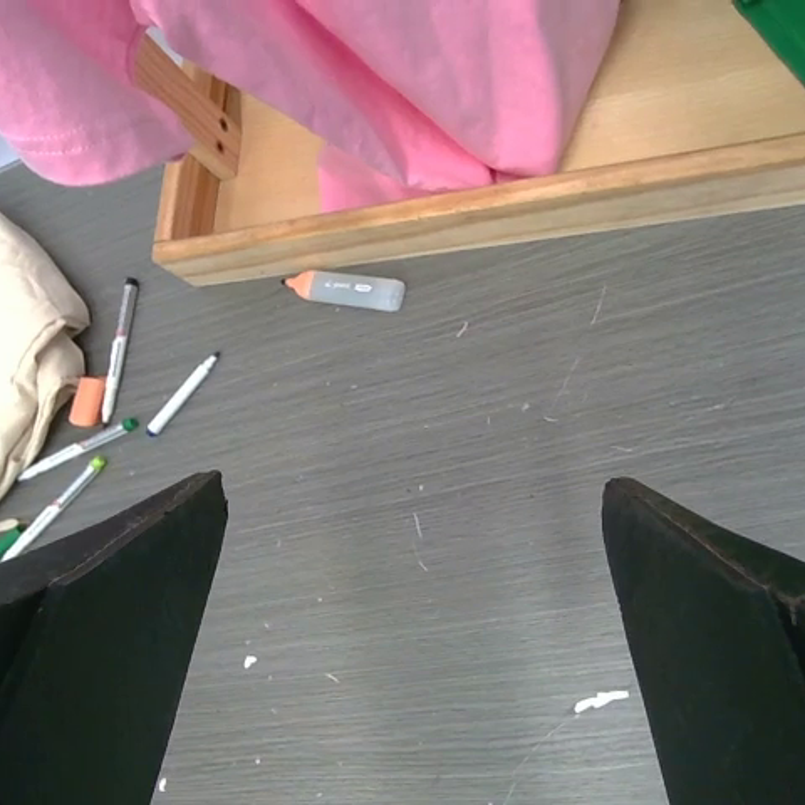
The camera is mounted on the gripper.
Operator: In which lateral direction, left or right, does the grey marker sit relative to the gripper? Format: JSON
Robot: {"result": "left"}
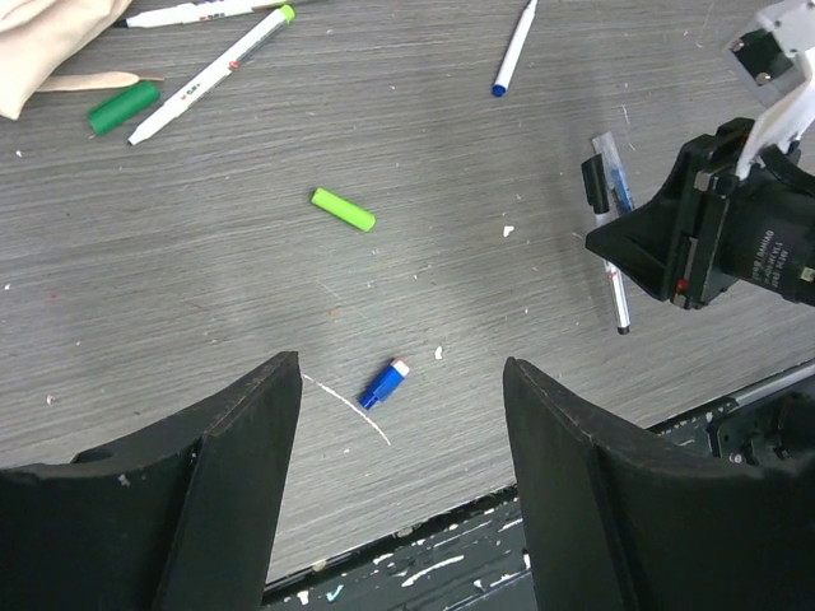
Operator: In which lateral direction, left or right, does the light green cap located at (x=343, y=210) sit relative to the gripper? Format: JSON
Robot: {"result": "left"}
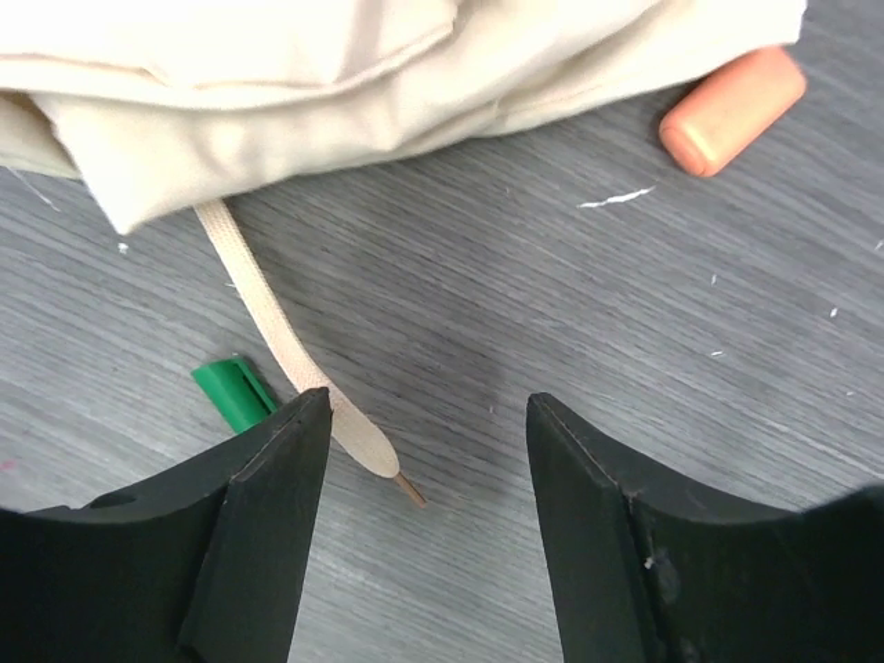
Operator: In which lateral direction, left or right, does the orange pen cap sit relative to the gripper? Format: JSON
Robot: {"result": "right"}
